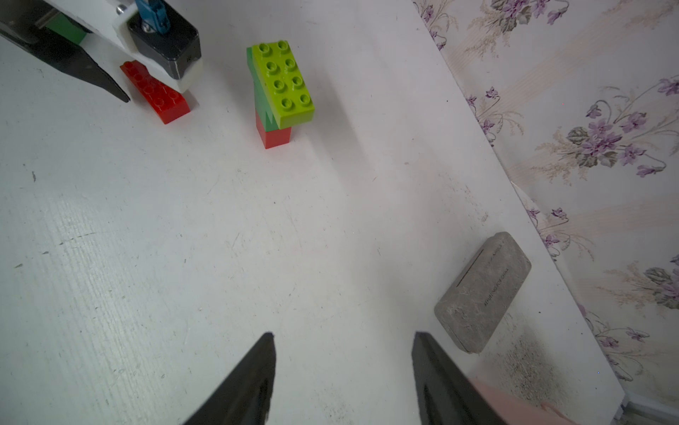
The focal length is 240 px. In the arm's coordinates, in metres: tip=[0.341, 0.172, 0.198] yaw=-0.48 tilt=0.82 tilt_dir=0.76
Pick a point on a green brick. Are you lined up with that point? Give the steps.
Green brick: pixel (274, 62)
Where the gripper would land if it went straight down: (288, 309)
Error right in the image ≈ -0.040 m
Error up in the image ≈ 0.191 m
Image right, in the arm's axes = (cos(yaw), sin(yaw)) = (cos(-0.48), sin(-0.48)) = (0.887, -0.462)
Image up, in the arm's axes = (-sin(yaw), cos(yaw)) = (0.462, 0.887)
Move = error right × image right + error up × image up = -0.040 × (0.887, -0.462) + 0.191 × (0.462, 0.887) = (0.053, 0.188) m
Goal = tip + move = (0.341, 0.172) + (0.053, 0.188) = (0.394, 0.360) m
Length of the move = √(0.053² + 0.188²) = 0.195 m
Lined up (within 0.02 m)? 0.195 ≥ 0.02, so no
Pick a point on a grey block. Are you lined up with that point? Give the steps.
Grey block: pixel (472, 306)
Where the gripper would land if it went straight down: (288, 309)
Error right in the image ≈ 0.229 m
Error up in the image ≈ 0.003 m
Image right, in the arm's axes = (cos(yaw), sin(yaw)) = (cos(-0.48), sin(-0.48)) = (0.887, -0.462)
Image up, in the arm's axes = (-sin(yaw), cos(yaw)) = (0.462, 0.887)
Move = error right × image right + error up × image up = 0.229 × (0.887, -0.462) + 0.003 × (0.462, 0.887) = (0.205, -0.103) m
Goal = tip + move = (0.341, 0.172) + (0.205, -0.103) = (0.546, 0.069) m
Length of the move = √(0.205² + (-0.103)²) = 0.229 m
Lined up (within 0.02 m)? 0.229 ≥ 0.02, so no
